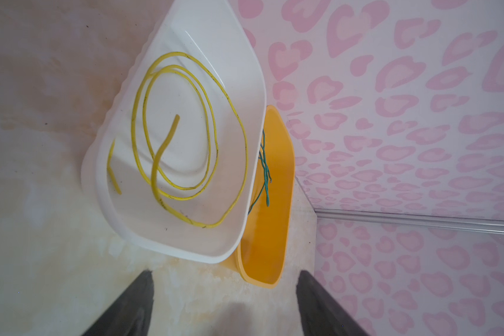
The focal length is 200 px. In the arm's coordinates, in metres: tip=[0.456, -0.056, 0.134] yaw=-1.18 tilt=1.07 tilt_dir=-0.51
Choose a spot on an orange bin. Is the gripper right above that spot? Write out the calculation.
Orange bin: pixel (257, 257)
Going straight down, the gripper lands at: (97, 245)
Error right in the picture ≈ 0.247 m
Error up in the picture ≈ -0.066 m
Picture right, in the arm's axes = (cos(yaw), sin(yaw)) = (cos(-1.18), sin(-1.18)) = (0.381, -0.925)
Picture up, in the arm's axes = (-sin(yaw), cos(yaw)) = (0.925, 0.381)
Move = error right × picture right + error up × picture up = 0.247 × (0.381, -0.925) + (-0.066) × (0.925, 0.381) = (0.033, -0.254) m
Goal = tip + move = (0.456, -0.056) + (0.033, -0.254) = (0.489, -0.310) m
Distance to move = √(0.033² + (-0.254)²) = 0.256 m
Lined up (within 0.02 m)? 0.256 ≥ 0.02, so no
